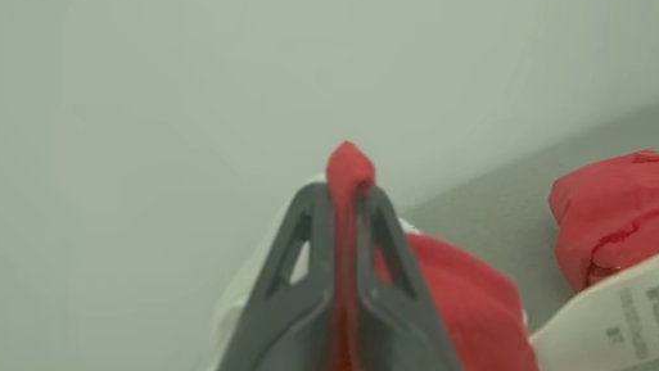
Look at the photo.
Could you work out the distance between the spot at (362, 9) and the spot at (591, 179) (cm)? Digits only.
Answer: 26.7
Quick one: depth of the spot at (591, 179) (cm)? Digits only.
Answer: 50.2
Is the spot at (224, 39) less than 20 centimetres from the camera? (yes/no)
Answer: no
